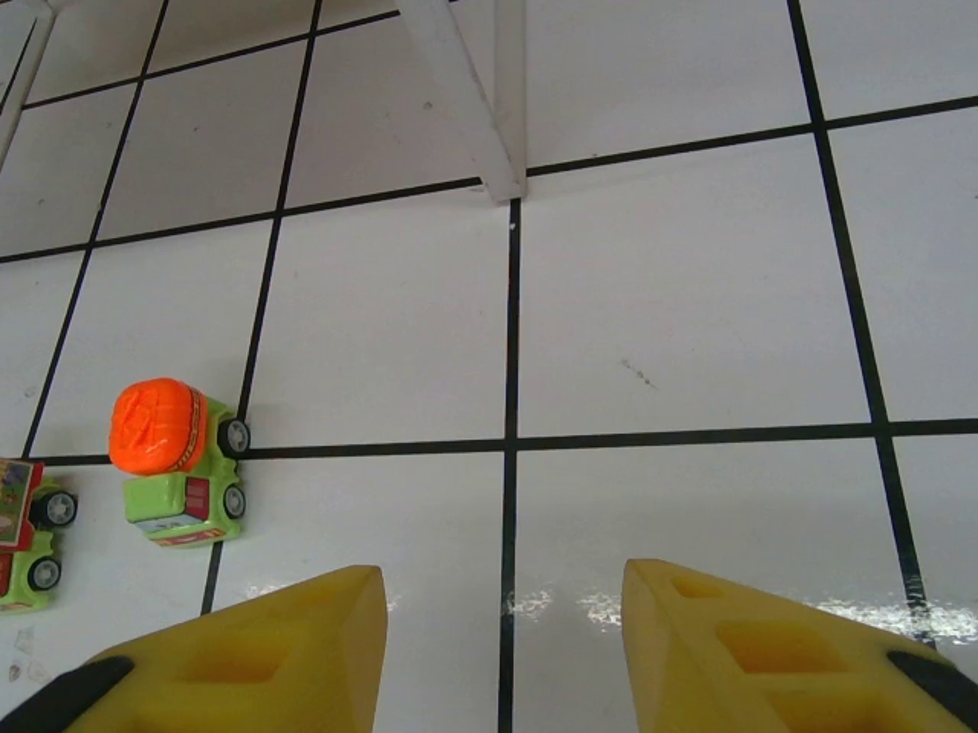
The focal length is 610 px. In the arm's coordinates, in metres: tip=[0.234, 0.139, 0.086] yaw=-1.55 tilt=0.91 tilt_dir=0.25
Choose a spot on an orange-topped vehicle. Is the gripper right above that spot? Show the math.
Orange-topped vehicle: pixel (174, 435)
Spot straight below the gripper: (584, 612)
Offset right in the picture ≈ -0.113 m
Offset up in the picture ≈ 0.050 m
Picture right, in the arm's axes = (cos(yaw), sin(yaw)) = (cos(-1.55), sin(-1.55)) = (0.021, -1.000)
Picture up, in the arm's axes = (-sin(yaw), cos(yaw)) = (1.000, 0.021)
Move = offset right × picture right + offset up × picture up = -0.113 × (0.021, -1.000) + 0.050 × (1.000, 0.021) = (0.048, 0.114) m
New position = tip + move = (0.234, 0.139) + (0.048, 0.114) = (0.282, 0.253) m
Distance to move = √(0.048² + 0.114²) = 0.124 m
Lined up (within 0.02 m)? 0.124 ≥ 0.02, so no
